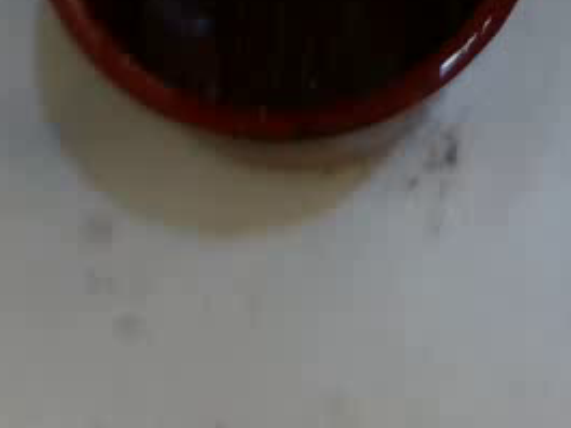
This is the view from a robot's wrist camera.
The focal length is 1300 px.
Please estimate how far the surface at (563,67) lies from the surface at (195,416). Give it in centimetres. Approx. 12.9cm
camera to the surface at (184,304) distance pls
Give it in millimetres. Approx. 335mm
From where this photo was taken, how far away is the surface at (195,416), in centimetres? Approx. 33.2cm
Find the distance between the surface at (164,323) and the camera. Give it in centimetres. Approx. 33.5cm
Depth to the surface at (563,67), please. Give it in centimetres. Approx. 33.7cm
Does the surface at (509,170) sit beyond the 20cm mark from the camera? Yes
